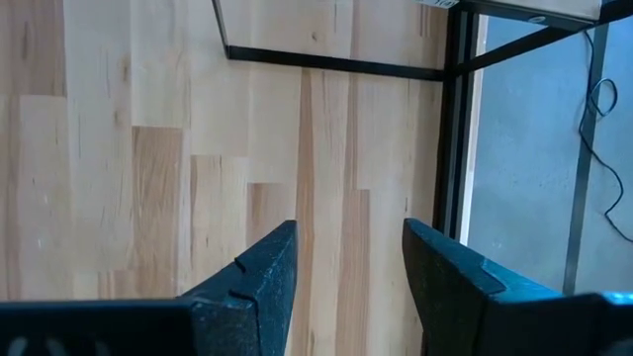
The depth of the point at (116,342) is 4 centimeters.
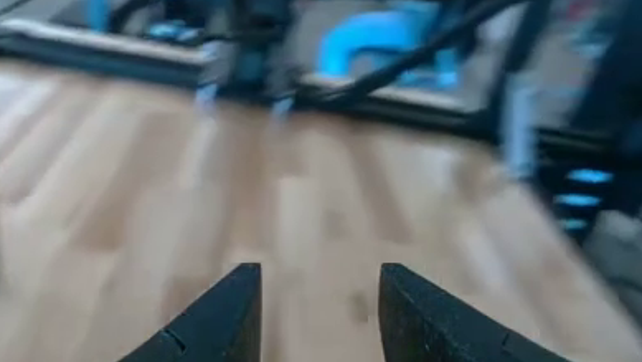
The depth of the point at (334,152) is 66 centimeters.
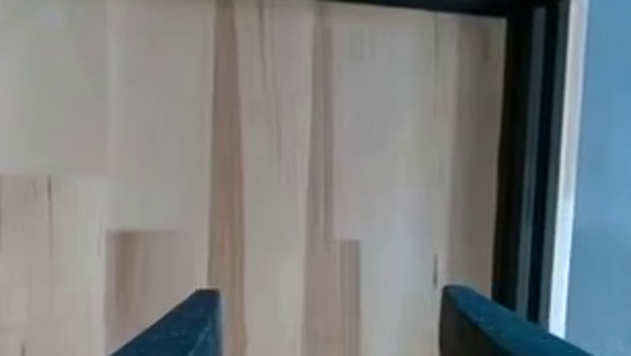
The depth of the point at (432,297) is 33 centimeters.
